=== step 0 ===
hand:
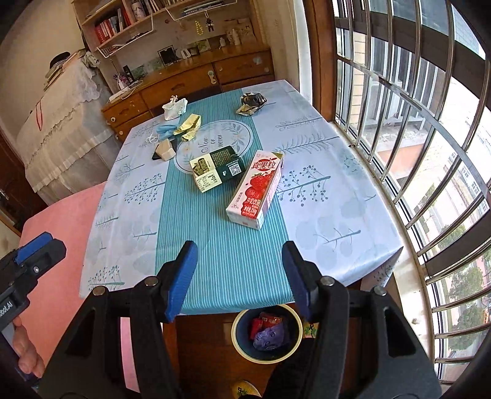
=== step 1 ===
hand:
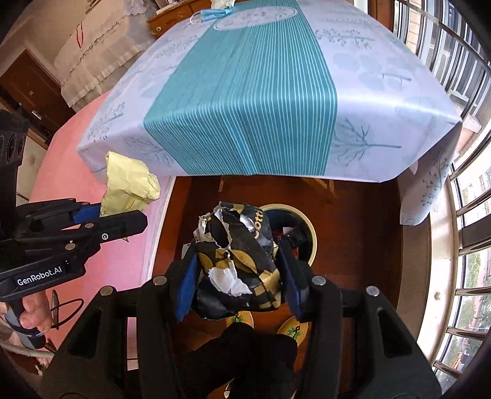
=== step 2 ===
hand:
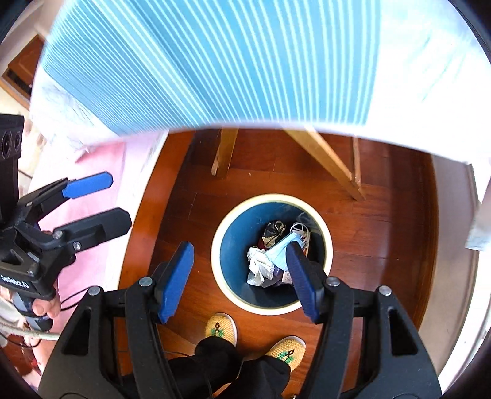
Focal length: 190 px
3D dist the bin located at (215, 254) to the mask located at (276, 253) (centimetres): 16.3
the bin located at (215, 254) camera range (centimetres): 38.4
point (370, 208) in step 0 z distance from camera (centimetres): 26.3
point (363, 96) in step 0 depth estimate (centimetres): 58.1
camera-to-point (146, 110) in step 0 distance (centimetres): 106.3
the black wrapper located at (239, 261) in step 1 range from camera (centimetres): 9.4
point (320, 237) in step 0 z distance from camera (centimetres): 26.1
